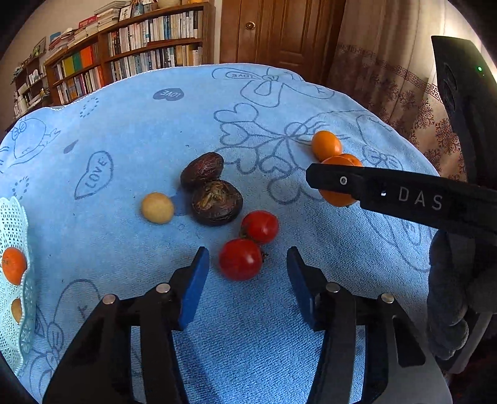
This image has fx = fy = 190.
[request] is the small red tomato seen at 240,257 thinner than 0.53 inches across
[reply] no
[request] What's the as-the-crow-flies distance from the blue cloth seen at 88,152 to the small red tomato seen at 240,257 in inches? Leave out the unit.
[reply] 10.2
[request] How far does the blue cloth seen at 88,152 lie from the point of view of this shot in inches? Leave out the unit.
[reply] 7.7
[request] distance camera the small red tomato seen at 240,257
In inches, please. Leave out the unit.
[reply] 4.5
